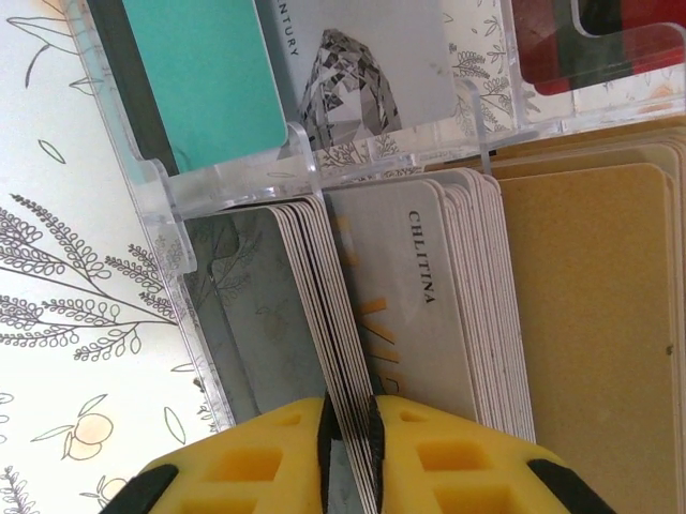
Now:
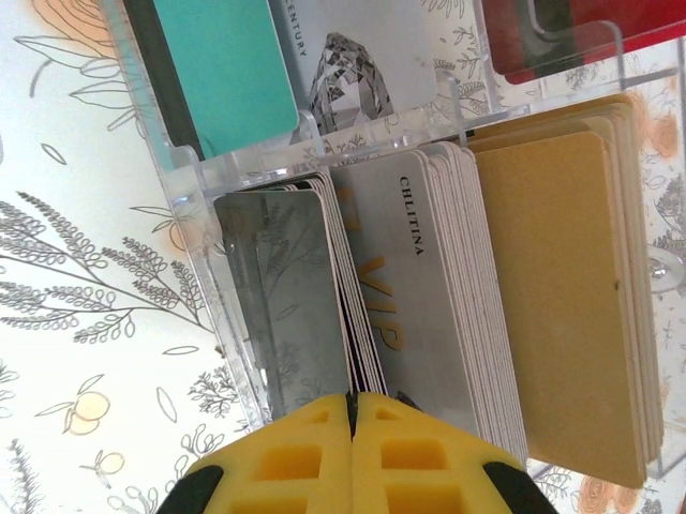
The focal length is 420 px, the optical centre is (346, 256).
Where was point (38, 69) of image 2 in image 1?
[34, 54]
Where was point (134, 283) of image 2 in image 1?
[141, 294]
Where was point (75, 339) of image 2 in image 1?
[76, 357]
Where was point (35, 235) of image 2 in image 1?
[31, 242]
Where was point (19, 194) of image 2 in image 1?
[13, 197]
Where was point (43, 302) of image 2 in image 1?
[40, 317]
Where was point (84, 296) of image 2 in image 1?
[85, 309]
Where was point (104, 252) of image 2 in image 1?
[108, 261]
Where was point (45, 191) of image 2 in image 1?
[42, 193]
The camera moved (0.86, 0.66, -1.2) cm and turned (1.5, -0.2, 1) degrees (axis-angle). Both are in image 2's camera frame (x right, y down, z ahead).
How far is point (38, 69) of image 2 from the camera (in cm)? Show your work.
Same point in image 1: (34, 54)
Lens distortion: small
Corrected for the turn = (34, 54) rotated by (-1.5, 0.2, -1) degrees = (37, 73)
Disparity in y = 73 - 69 = 4 px, too small to triangulate
Depth by eye ~ 11.5 cm
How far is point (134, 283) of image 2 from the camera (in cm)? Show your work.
Same point in image 1: (141, 294)
Lens distortion: small
Corrected for the turn = (141, 294) rotated by (-1.5, 0.2, -1) degrees = (143, 309)
Disparity in y = 309 - 283 = 26 px
Pixels from centre = 309 - 256 = 53 px
Depth = (focal length * move down - pixels from centre * move ahead) / disparity = (420 * 0.66 - 53 * (-1.2)) / 26 = (277.2 - (-63.6)) / 26 = 340.8 / 26 = 13.1 cm
